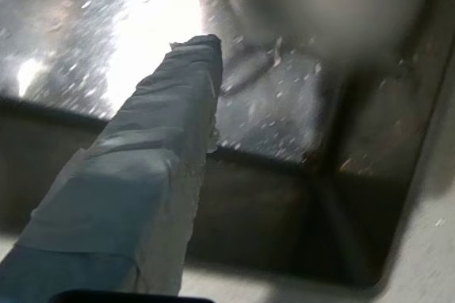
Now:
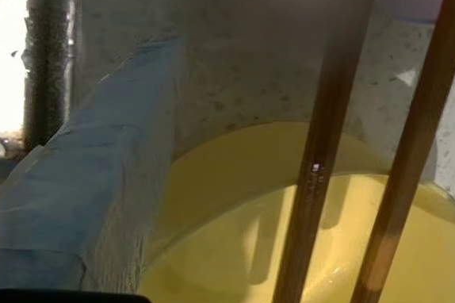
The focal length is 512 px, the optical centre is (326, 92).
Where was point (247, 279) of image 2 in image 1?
out of view
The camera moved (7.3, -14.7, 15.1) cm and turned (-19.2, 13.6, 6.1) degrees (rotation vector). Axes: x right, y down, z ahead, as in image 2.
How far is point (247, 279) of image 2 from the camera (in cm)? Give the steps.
In image 1: out of view, so can't triangulate
Depth ≈ 19.0 cm
